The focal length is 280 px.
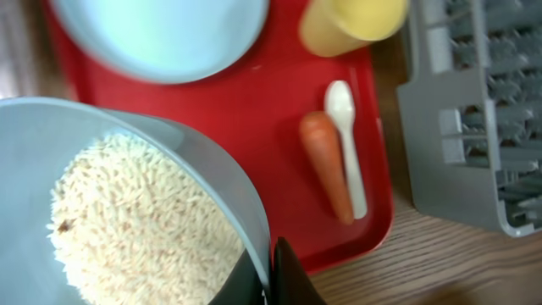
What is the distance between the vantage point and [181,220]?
11.7 cm

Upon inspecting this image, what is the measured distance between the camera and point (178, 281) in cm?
12.1

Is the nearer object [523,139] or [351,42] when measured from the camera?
[351,42]

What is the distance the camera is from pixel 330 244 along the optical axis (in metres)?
0.32

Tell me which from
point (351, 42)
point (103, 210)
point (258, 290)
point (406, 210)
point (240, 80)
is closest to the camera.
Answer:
point (258, 290)

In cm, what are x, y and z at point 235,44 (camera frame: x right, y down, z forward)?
(-3.6, -10.8, 27.1)

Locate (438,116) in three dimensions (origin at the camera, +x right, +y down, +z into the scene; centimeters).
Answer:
(17.7, -3.9, 28.9)

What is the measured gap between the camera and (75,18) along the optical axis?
0.23 meters

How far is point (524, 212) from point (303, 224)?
234mm

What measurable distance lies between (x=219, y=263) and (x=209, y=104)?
19.2cm

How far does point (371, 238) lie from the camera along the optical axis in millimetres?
320

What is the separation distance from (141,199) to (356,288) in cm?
30.0

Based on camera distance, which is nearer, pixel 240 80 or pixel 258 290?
pixel 258 290

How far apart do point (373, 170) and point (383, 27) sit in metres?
0.16

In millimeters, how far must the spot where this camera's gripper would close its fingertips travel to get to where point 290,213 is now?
212

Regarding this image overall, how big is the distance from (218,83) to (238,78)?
0.068 feet

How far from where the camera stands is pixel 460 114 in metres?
0.27

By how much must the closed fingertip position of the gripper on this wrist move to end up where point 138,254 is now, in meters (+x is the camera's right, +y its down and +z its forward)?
(-0.058, 0.011, 0.025)

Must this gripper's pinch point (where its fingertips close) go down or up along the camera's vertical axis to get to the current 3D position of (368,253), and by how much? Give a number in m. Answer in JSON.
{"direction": "down", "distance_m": 0.080}

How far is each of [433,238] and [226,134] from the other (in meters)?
0.30

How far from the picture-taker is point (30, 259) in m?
0.11

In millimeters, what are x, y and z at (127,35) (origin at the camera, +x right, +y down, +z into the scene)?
(-134, -110, 254)

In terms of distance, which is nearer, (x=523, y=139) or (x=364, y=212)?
(x=364, y=212)

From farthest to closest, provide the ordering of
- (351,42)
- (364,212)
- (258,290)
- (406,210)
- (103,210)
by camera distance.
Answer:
1. (406,210)
2. (364,212)
3. (351,42)
4. (103,210)
5. (258,290)

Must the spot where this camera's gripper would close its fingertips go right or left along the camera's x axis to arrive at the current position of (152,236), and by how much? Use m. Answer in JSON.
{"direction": "left", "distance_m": 0.051}

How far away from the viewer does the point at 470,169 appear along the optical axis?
0.27 metres

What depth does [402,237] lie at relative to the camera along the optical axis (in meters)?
0.34
